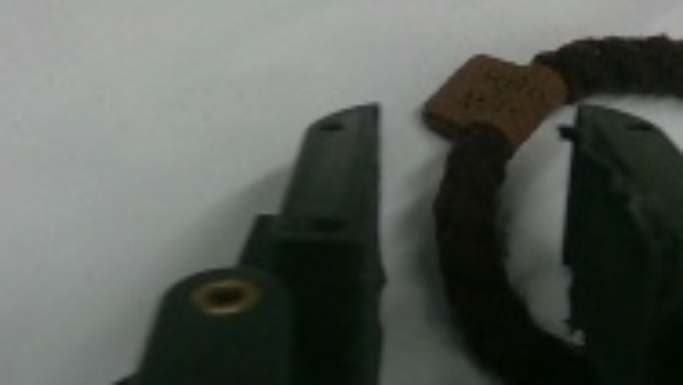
How far back from the lens is pixel (372, 234) (inches)?
Answer:
around 3.2 inches
Who's closer to the camera, pixel (673, 41) or pixel (372, 296)?
Answer:
pixel (372, 296)
Is it pixel (401, 179) or pixel (677, 157) that's farther from the camera?
Answer:
pixel (401, 179)
What's the as-the-crow-flies distance from pixel (659, 383) to pixel (154, 216) (inches)?
Answer:
around 3.0 inches
Figure out whether pixel (659, 383) or pixel (154, 216) is nearer the camera.
Answer:
pixel (659, 383)
